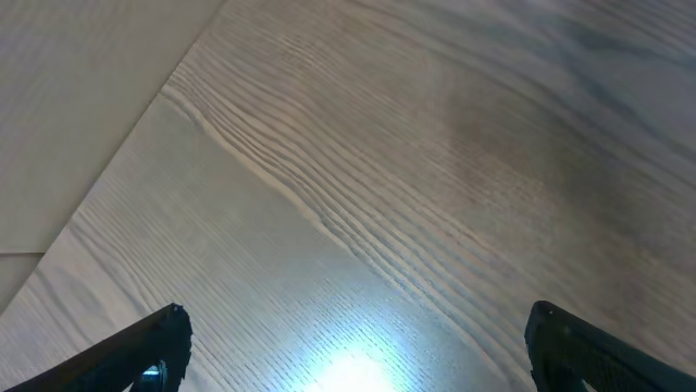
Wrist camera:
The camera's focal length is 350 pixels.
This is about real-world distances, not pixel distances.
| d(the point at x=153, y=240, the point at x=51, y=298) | 0.155 metres |
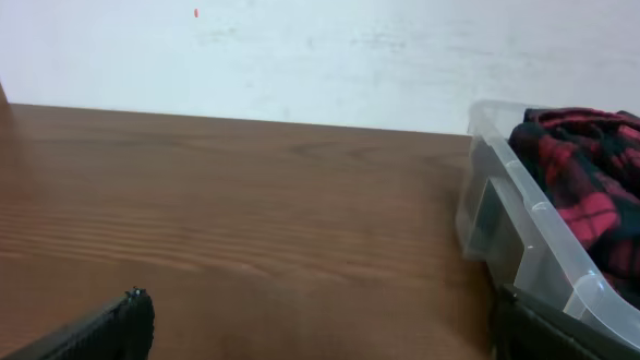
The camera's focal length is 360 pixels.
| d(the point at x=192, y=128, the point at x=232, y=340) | 0.403 metres |
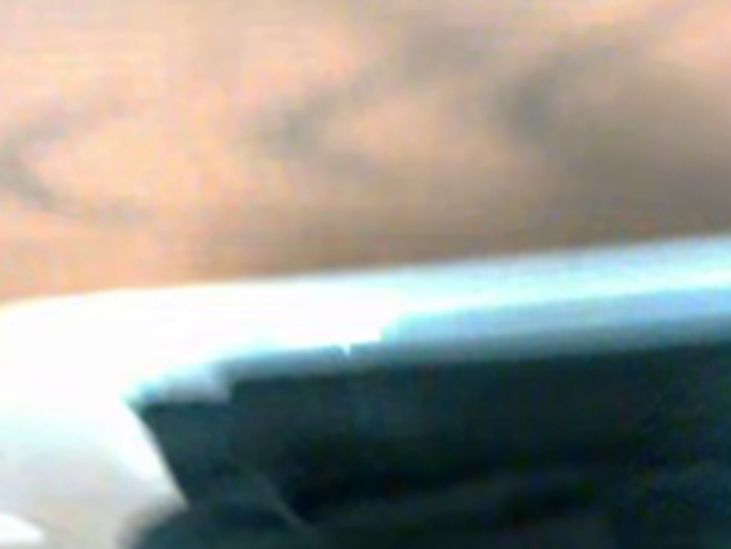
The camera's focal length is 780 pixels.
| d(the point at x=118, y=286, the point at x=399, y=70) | 0.138 metres |
